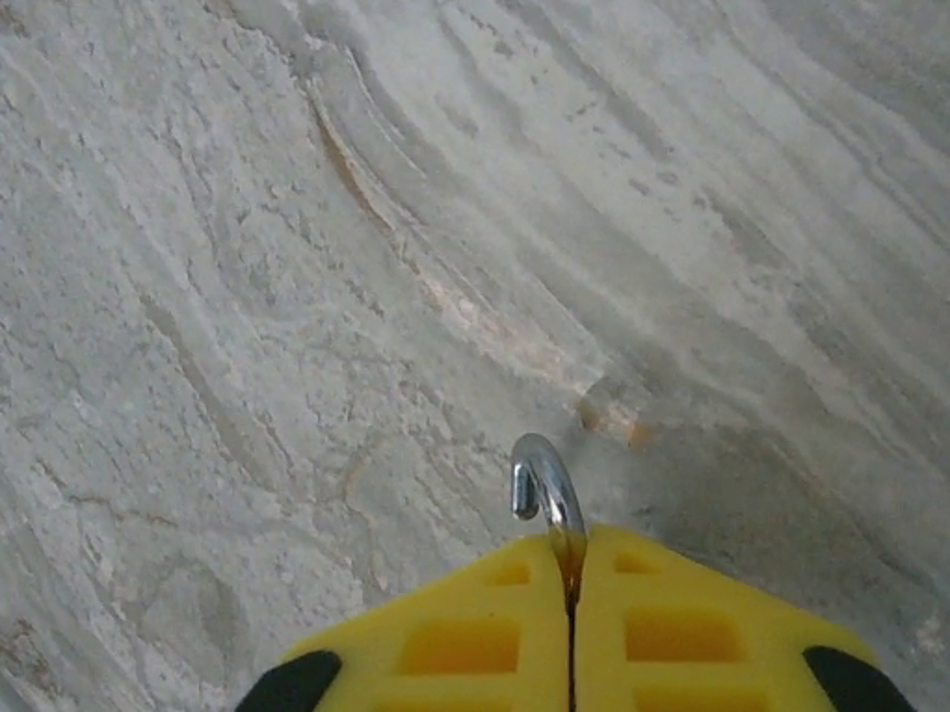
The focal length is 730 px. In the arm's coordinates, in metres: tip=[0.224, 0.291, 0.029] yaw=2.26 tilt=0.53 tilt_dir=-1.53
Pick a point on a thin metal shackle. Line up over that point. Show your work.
Thin metal shackle: pixel (547, 491)
Where the gripper would land: (617, 520)
Error right in the image ≈ -0.006 m
Error up in the image ≈ 0.007 m
Image right, in the arm's axes = (cos(yaw), sin(yaw)) = (cos(2.26), sin(2.26)) = (-0.636, 0.772)
Image up, in the arm's axes = (-sin(yaw), cos(yaw)) = (-0.772, -0.636)
Move = error right × image right + error up × image up = -0.006 × (-0.636, 0.772) + 0.007 × (-0.772, -0.636) = (-0.002, -0.009) m
Goal = tip + move = (0.224, 0.291) + (-0.002, -0.009) = (0.222, 0.282) m
Length of the move = √((-0.002)² + (-0.009)²) = 0.009 m
Lined up before moving (within 0.02 m)? 0.009 < 0.02, so yes
